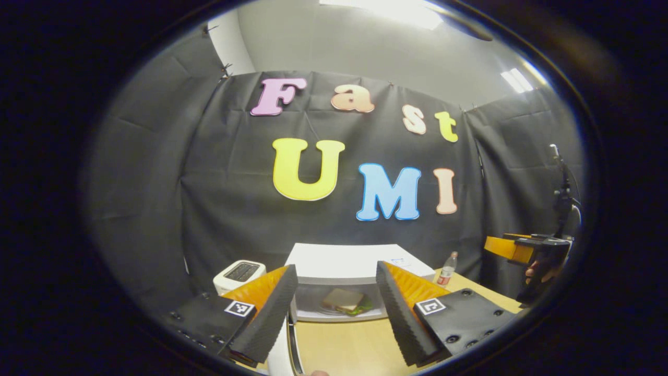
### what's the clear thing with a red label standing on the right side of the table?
it's a plastic drink bottle.

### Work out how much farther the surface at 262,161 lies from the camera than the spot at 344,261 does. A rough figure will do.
0.26m

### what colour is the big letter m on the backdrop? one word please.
blue

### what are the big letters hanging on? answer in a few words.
a black cloth backdrop

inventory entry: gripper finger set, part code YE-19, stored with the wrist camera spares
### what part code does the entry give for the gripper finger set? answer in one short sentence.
the part code for the gripper finger set is YE-19.

